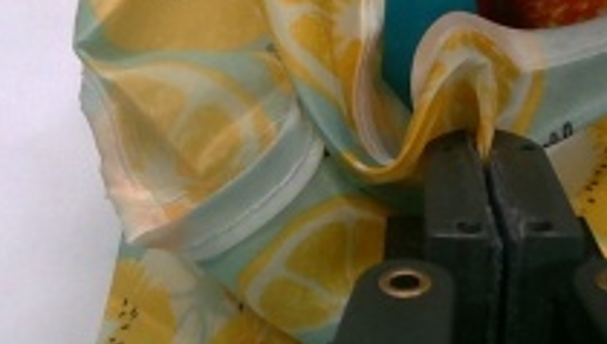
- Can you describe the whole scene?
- Black gripper jaws at the lower right hold a fold of thin, citrus-patterned fabric that looks like a bag. Something teal and something reddish-orange are partly visible near the top. A plain, pale surface fills the left side.
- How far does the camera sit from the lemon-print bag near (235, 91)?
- Roughly 10.3 cm from the viewpoint.
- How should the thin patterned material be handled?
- Grip it gently by its edge and move it slowly so it doesn't tear or snag.
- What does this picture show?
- A dark gripper is pinching the edge of a light blue fabric item printed with yellow citrus slices.
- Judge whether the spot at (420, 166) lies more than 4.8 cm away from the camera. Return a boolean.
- True
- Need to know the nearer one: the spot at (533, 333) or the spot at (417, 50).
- The spot at (533, 333) is closer to the camera.
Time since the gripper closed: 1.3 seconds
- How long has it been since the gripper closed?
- It has been 1.3 seconds.
